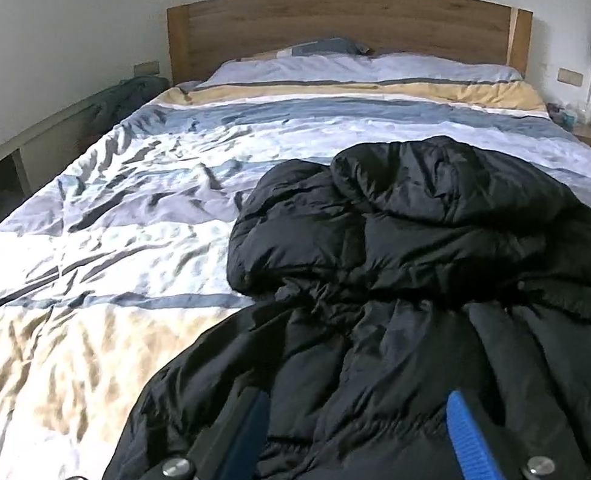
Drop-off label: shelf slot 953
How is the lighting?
Soft and fairly even
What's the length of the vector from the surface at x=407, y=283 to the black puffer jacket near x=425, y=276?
1.9 cm
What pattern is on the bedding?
The bedding has wide stripes in white, grey, blue and yellow.
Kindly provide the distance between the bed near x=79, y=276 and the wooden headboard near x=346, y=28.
175.4 cm
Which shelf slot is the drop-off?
The drop-off is shelf slot 953.
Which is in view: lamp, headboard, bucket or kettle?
Headboard
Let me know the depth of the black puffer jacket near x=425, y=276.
33.6 cm
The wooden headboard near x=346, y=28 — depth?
171.3 cm
